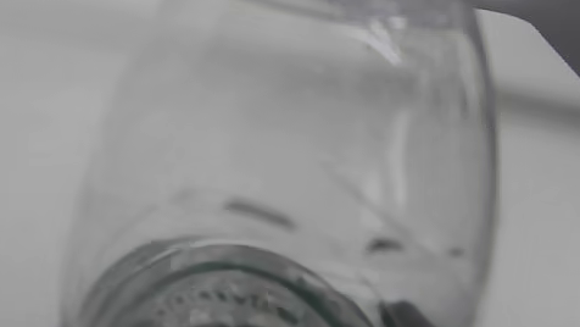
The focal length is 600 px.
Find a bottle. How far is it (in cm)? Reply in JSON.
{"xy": [289, 264], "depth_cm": 23.4}
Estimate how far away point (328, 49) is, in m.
0.444
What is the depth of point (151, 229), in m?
0.243
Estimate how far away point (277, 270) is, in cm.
22.8
